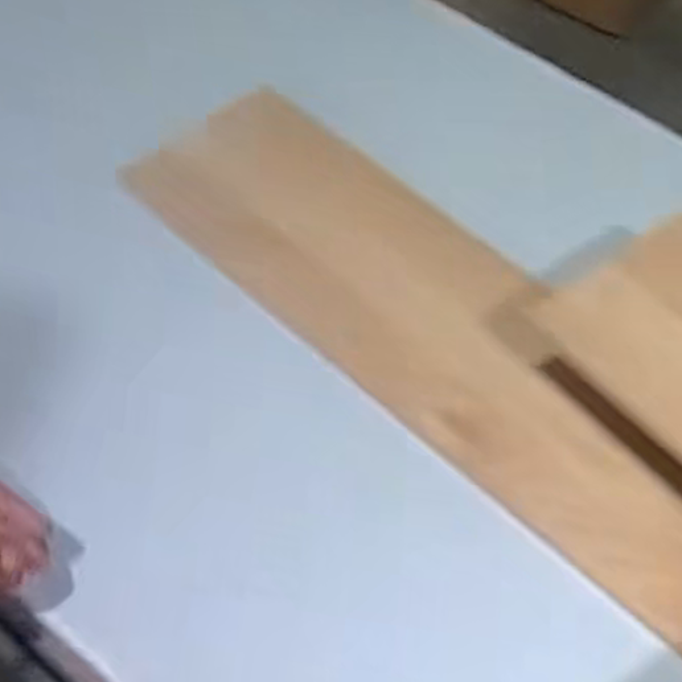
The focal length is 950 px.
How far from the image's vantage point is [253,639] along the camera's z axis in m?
0.613

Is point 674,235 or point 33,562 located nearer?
point 33,562

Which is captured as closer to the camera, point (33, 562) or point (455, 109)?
point (33, 562)

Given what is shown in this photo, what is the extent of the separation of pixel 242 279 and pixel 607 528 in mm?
352

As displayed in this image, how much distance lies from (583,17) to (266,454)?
2195mm

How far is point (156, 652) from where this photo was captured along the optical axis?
1.977 feet

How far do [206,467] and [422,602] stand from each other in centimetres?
19.1

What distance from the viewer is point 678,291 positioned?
26.17 inches

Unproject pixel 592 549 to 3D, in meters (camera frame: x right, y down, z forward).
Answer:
(0.174, 0.144, 0.641)

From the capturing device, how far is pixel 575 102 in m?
0.963

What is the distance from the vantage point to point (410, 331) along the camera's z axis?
0.746 meters

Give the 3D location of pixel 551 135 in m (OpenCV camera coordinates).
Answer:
(0.217, -0.211, 0.974)

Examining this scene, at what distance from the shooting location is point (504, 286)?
2.447ft

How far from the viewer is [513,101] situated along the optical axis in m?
0.985

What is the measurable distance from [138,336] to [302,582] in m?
0.258

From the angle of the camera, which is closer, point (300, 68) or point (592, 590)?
point (592, 590)

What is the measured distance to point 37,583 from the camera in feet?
1.986

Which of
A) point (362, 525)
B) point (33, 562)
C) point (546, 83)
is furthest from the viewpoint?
point (546, 83)

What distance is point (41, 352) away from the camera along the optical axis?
775 millimetres

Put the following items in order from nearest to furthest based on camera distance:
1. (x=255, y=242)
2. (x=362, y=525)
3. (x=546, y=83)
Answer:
(x=362, y=525), (x=255, y=242), (x=546, y=83)

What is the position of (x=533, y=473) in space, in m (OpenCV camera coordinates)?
(0.139, 0.096, 0.676)

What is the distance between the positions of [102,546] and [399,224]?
34.6 centimetres

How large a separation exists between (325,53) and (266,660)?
2.168 feet
